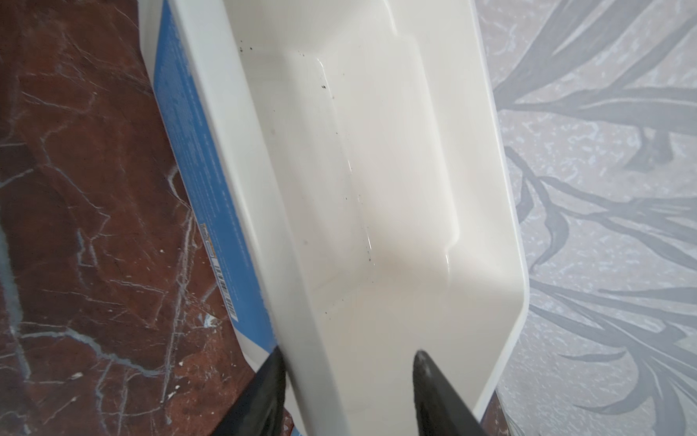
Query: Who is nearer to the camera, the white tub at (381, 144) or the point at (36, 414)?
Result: point at (36, 414)
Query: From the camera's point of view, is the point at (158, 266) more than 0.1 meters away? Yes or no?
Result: yes
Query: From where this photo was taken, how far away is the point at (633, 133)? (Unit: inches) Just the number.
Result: 11.8
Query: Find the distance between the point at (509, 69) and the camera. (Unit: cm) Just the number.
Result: 34.3
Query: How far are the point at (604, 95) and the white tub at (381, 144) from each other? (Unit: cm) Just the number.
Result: 26.2
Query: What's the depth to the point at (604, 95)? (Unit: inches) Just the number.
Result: 11.8
